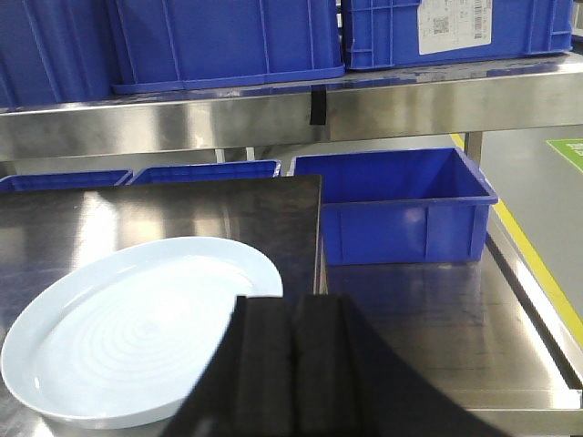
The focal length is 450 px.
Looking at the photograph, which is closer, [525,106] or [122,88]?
[525,106]

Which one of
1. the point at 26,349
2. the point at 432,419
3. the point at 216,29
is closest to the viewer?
the point at 432,419

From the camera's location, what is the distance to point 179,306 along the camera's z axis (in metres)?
0.337

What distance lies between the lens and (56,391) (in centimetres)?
27.4

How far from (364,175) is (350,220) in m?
0.165

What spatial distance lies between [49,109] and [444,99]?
1.500ft

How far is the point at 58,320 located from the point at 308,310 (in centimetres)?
29.7

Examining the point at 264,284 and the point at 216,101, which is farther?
the point at 216,101

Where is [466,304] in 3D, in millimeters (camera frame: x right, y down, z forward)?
(366, 218, 961)

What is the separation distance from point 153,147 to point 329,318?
1.587ft

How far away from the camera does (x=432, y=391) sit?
0.078 metres

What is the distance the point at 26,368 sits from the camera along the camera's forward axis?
0.936 ft

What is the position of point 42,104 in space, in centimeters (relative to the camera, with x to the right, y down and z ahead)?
(-33.0, -12.8, 60.3)

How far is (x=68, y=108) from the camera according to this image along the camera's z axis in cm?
54.3

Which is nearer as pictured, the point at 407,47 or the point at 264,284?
the point at 264,284

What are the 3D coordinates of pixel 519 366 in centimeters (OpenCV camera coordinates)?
(39.2, 28.7, 79.3)

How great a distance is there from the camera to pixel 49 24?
56.3 cm

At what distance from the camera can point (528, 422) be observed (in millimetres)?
706

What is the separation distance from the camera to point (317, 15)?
0.652 m

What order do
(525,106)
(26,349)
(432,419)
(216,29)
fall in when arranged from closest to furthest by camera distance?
1. (432,419)
2. (26,349)
3. (525,106)
4. (216,29)

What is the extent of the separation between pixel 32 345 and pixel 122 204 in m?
0.248

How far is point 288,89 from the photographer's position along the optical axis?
52.5 centimetres

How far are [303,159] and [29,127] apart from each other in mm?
733
